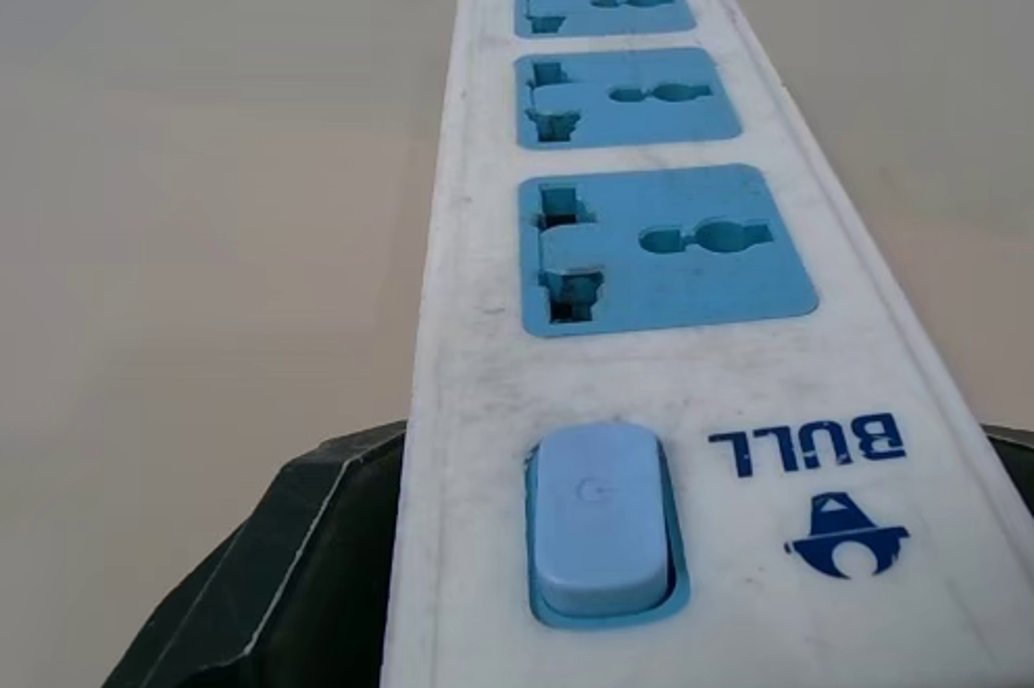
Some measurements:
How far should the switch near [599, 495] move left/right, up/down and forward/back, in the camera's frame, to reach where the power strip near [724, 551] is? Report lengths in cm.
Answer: Right: 1.0 centimetres / down: 0.5 centimetres / back: 0.0 centimetres.
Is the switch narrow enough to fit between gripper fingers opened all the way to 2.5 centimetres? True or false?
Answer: True.
